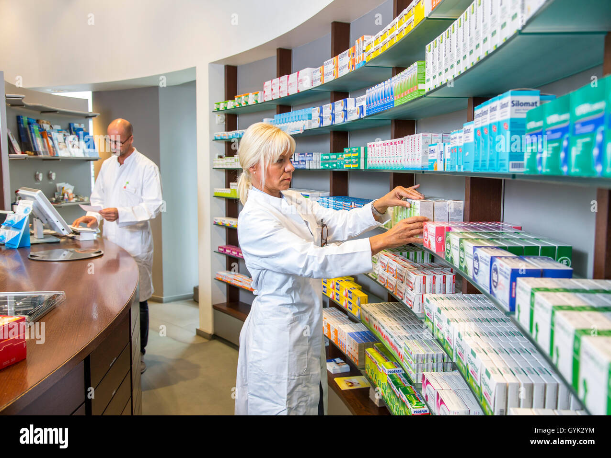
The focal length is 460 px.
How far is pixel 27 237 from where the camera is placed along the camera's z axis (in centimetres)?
372

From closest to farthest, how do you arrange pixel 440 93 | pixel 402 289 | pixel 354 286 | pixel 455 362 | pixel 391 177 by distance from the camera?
pixel 455 362, pixel 440 93, pixel 402 289, pixel 391 177, pixel 354 286

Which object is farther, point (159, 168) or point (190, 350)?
point (159, 168)

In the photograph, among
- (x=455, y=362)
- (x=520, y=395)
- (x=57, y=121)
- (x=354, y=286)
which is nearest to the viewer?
(x=520, y=395)

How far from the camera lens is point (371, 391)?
2918 mm

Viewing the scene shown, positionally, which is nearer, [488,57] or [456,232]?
[488,57]

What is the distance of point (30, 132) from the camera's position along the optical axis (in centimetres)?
550

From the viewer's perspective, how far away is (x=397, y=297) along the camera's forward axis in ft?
7.81

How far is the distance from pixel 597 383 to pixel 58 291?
7.35 ft

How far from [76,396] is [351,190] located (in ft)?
8.70

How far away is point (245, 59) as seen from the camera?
5003mm

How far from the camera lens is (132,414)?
2.54 metres

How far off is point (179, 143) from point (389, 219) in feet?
15.3

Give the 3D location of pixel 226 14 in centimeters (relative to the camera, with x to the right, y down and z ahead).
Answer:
(-82, -223, 481)

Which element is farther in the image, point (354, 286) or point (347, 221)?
point (354, 286)

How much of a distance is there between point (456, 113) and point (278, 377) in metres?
1.65

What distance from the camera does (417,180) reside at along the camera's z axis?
2.93 metres

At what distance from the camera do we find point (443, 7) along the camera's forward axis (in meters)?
1.91

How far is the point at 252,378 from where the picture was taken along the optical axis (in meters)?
2.19

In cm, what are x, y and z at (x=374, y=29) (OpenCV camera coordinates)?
(51, -148, 344)

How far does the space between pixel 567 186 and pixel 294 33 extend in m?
3.02

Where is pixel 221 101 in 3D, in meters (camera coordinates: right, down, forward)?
(-0.93, -1.41, 5.11)
